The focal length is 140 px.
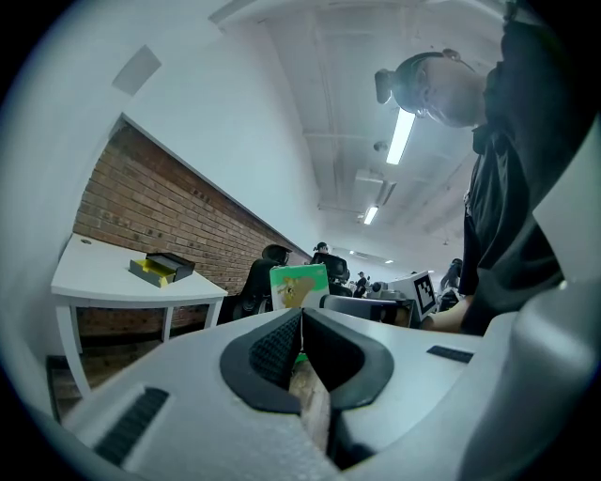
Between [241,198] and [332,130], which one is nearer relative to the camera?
[241,198]

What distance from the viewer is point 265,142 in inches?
55.51

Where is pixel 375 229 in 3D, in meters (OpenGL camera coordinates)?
(2.667, 0.263, -4.749)

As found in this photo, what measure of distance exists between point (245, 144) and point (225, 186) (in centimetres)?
46.6

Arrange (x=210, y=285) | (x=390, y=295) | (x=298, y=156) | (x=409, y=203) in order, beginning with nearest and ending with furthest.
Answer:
(x=390, y=295), (x=210, y=285), (x=298, y=156), (x=409, y=203)

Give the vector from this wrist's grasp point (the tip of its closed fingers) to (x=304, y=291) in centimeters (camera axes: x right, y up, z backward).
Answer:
(-0.3, -2.0, -7.1)

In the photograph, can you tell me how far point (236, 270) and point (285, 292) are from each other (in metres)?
1.717

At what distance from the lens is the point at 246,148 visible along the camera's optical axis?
119.3cm

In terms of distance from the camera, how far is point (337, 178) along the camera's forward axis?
125.95 inches

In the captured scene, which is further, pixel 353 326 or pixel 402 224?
pixel 402 224

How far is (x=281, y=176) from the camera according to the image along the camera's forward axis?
192.7 cm

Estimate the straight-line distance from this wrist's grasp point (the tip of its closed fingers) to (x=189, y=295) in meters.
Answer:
0.703

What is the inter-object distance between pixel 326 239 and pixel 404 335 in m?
5.296

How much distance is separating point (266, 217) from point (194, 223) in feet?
2.963

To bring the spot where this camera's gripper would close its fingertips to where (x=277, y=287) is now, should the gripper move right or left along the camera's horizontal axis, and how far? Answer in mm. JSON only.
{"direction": "left", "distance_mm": 39}

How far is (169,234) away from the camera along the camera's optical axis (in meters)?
0.845

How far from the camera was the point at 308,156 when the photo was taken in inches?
105.11

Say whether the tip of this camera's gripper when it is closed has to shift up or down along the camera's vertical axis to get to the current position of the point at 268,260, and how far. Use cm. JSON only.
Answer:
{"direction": "down", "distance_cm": 14.1}

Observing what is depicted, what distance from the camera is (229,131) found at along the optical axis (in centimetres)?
94.2

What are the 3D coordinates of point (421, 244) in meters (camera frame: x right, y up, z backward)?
(4.184, -0.271, -4.062)

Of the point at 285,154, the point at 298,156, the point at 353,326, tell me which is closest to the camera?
the point at 353,326

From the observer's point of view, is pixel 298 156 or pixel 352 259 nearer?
pixel 298 156

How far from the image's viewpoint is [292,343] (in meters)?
0.085

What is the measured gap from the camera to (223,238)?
4.544 ft

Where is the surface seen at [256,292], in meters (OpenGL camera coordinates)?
(-0.387, -0.489, -1.163)

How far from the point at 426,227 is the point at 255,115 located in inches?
216.66

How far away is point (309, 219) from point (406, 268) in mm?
3732
